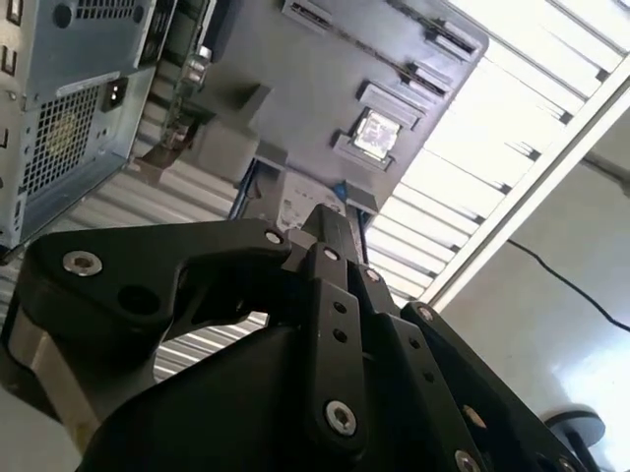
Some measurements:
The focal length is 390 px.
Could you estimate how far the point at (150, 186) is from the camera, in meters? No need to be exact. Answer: About 0.38 meters.
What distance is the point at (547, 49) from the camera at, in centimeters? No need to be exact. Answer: I'd estimate 32 centimeters.
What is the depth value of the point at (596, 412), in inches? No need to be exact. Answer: 68 inches.
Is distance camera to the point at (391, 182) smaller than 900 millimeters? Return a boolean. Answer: true
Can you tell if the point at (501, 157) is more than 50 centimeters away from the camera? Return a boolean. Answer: false
